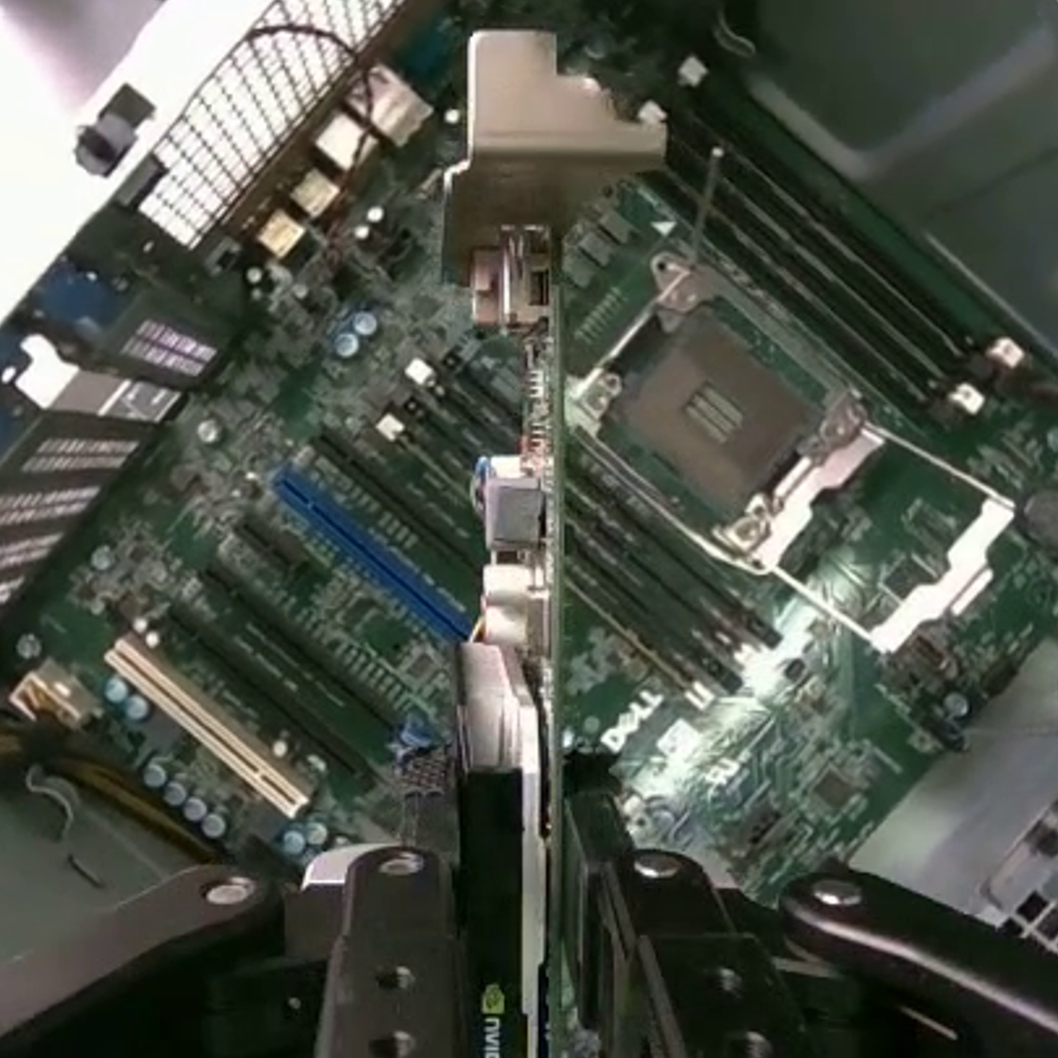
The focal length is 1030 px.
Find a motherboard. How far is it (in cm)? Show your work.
Location: (826, 539)
Edges: (220, 247), (884, 813)
Span in the image = sqrt((884 - 220)^2 + (813 - 247)^2) = 872 px
Real span ≈ 30.2 cm
Distance = focal length * real span / span in the image = 1030 * 30.2 / 872 = 35.7 cm
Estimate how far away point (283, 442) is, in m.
0.362
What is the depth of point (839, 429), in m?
0.355
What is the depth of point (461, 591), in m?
0.362
